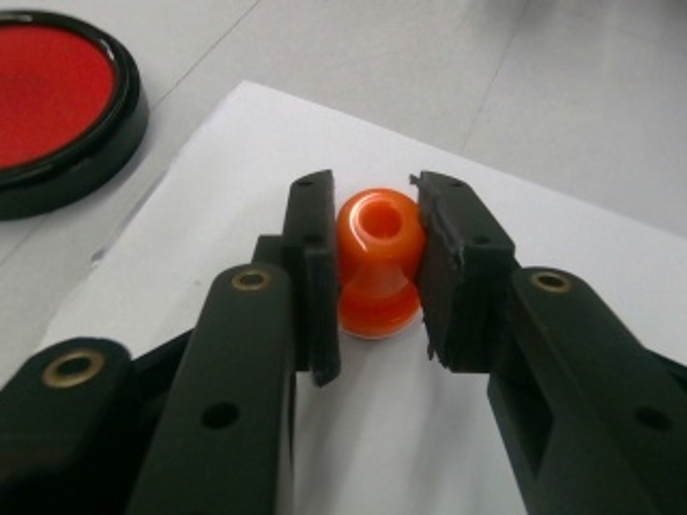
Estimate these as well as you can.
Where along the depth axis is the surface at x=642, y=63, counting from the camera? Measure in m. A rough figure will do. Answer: 0.18 m.
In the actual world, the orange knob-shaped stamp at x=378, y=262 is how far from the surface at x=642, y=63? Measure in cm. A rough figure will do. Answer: 16 cm.
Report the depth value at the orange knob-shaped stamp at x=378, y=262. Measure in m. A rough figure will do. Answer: 0.09 m.
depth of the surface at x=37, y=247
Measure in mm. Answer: 117 mm.
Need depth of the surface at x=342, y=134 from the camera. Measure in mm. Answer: 145 mm.
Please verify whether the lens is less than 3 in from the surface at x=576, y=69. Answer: No.
